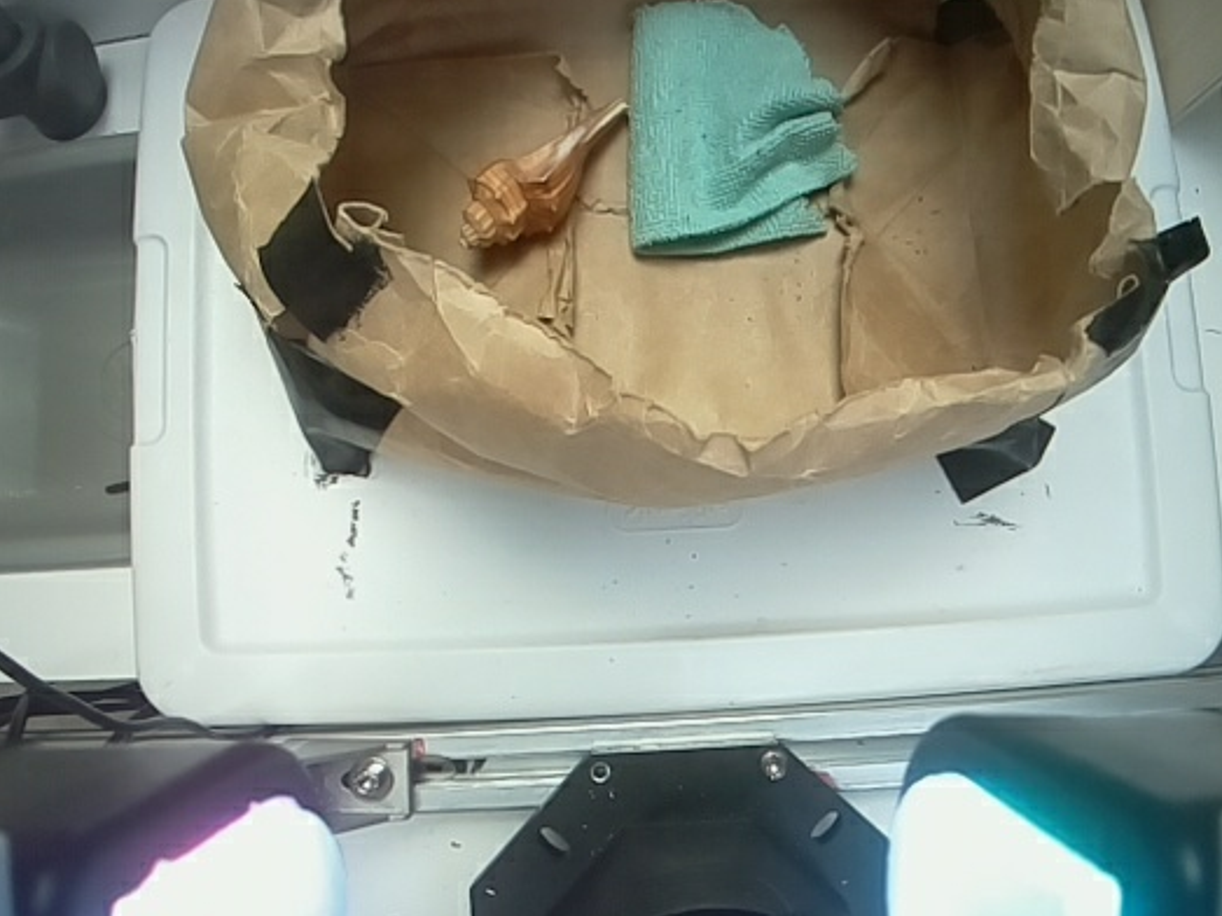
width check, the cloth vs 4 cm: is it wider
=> Yes.
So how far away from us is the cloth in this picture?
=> 28.1 cm or so.
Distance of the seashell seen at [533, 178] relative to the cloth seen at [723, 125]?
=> Close to 7.5 cm.
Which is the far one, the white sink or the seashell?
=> Farther: the white sink
